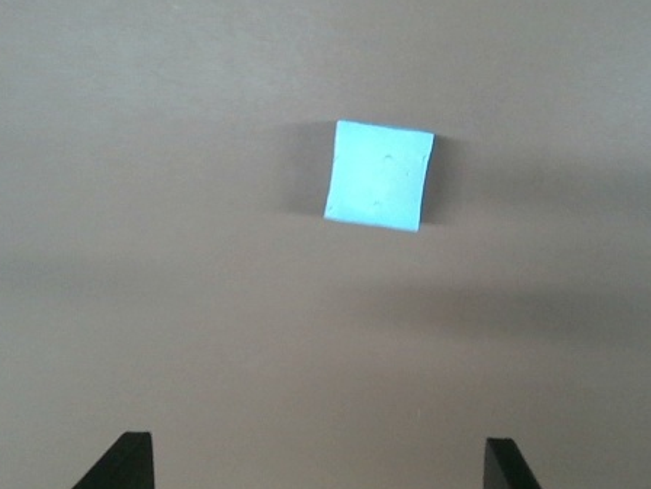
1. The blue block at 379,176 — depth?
roughly 13.9 inches
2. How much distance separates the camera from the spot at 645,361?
roughly 16.4 inches
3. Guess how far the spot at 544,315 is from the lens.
roughly 16.4 inches
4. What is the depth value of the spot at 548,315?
roughly 16.4 inches
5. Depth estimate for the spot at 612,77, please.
roughly 14.8 inches
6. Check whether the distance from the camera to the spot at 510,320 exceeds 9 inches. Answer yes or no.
yes
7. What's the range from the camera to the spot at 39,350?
roughly 18.2 inches
